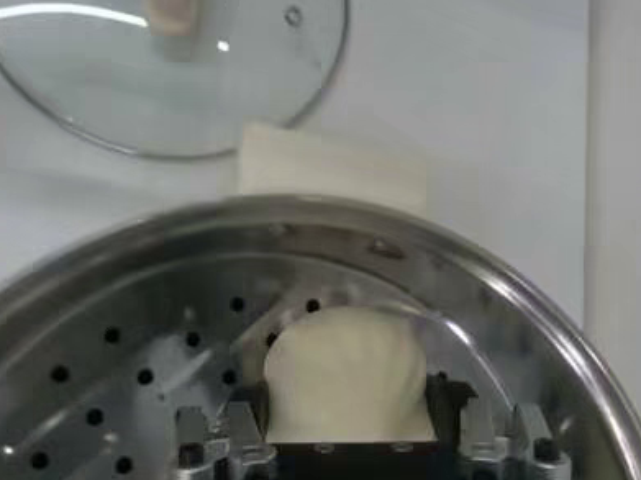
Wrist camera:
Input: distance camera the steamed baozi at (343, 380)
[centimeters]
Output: The steamed baozi at (343, 380) sits about 22.2 centimeters away.
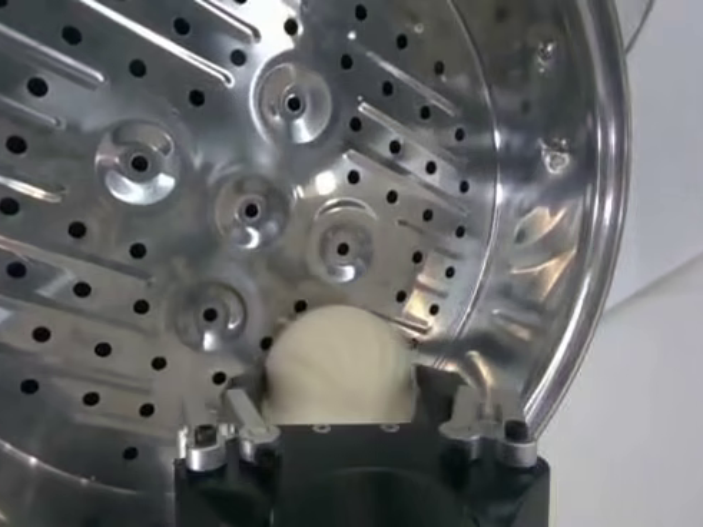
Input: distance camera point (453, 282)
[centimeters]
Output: Point (453, 282) sits about 26.7 centimeters away.
